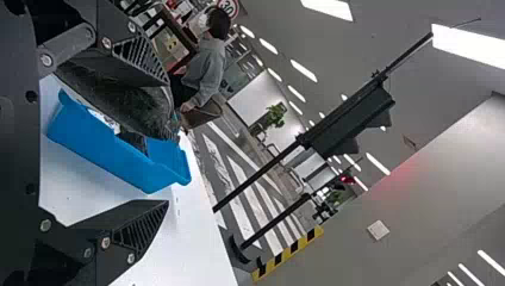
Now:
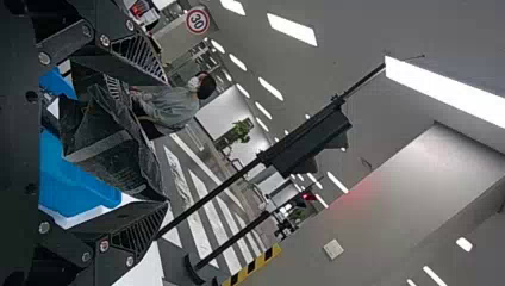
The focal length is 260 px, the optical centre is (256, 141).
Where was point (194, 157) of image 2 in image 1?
[231, 144]
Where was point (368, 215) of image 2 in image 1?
[415, 195]
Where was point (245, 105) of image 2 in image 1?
[278, 89]
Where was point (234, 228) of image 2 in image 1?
[273, 211]
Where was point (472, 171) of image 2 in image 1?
out of view
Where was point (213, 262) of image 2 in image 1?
[256, 243]
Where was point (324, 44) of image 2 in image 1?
[361, 18]
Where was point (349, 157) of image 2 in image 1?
[390, 138]
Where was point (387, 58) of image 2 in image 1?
[435, 27]
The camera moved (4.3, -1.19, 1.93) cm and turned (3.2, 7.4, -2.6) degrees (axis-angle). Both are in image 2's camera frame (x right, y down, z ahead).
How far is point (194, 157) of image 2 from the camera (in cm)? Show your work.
Same point in image 1: (231, 144)
Lens distortion: small
Corrected for the turn = (231, 144) rotated by (-3.2, -7.4, 2.6) degrees = (196, 157)
Parallax in x = 196 - 194 = 2 px, too small to triangulate
Estimated depth ≈ 610.1 cm
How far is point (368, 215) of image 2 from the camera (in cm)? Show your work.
Same point in image 1: (415, 195)
Lens distortion: small
Corrected for the turn = (415, 195) rotated by (-3.2, -7.4, 2.6) degrees = (371, 212)
Parallax in x = 371 - 368 = 3 px, too small to triangulate
Estimated depth ≈ 217.3 cm
